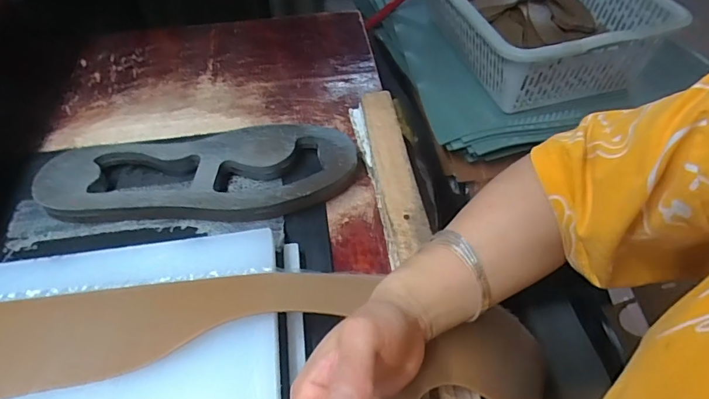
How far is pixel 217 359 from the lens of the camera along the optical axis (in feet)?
0.981

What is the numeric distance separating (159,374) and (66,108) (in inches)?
16.19

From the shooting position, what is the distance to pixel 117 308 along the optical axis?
0.324 metres

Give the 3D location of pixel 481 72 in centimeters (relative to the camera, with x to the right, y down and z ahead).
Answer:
(25.7, -25.8, 92.7)

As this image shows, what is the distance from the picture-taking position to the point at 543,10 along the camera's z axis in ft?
3.305

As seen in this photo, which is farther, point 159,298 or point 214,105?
point 214,105

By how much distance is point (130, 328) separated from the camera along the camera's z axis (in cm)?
31.3

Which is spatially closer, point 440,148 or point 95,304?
point 95,304

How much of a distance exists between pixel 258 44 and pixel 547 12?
27.30 inches

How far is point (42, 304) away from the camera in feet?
1.088

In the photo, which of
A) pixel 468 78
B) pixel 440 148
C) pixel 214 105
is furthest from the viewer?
pixel 468 78

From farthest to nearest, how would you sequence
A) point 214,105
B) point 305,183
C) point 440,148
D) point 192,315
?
point 440,148
point 214,105
point 305,183
point 192,315

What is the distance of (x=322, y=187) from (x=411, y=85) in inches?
28.09

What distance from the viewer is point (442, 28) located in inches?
40.44

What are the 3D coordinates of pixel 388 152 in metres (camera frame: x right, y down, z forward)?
(0.036, -0.049, 0.475)

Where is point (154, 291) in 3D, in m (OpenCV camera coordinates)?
(-0.146, 0.067, 0.333)

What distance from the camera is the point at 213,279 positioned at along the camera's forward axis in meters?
0.341

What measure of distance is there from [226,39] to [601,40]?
1.961 feet

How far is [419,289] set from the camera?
28.4 cm

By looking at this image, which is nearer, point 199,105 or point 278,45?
point 199,105

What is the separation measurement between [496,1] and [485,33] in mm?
262

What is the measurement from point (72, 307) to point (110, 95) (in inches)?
13.20

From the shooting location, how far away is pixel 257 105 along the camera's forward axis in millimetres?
552
